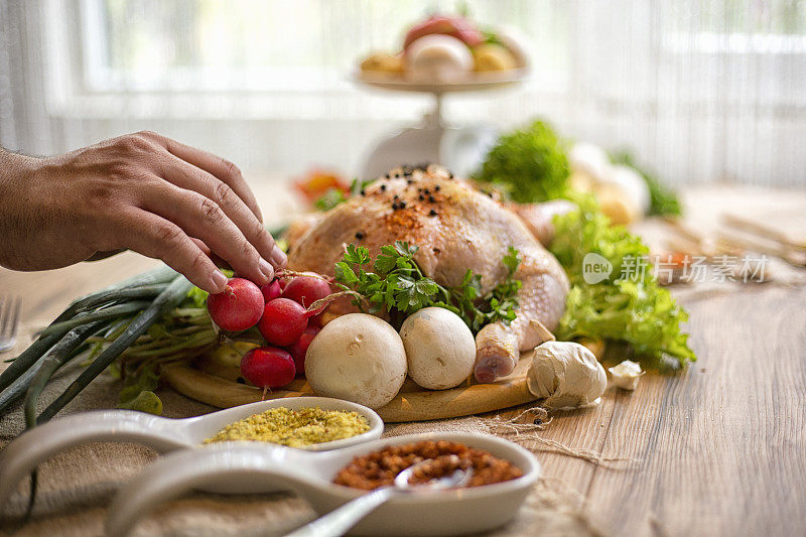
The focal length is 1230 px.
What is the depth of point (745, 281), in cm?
118.1
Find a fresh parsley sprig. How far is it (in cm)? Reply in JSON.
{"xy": [422, 291], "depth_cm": 87.3}
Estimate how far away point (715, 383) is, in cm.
91.6
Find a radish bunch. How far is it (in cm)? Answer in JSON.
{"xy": [272, 323], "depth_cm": 87.0}
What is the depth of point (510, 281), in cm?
94.2
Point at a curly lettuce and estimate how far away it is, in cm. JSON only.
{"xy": [619, 290], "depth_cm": 101.2}
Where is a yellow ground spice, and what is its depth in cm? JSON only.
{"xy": [295, 427], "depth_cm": 78.0}
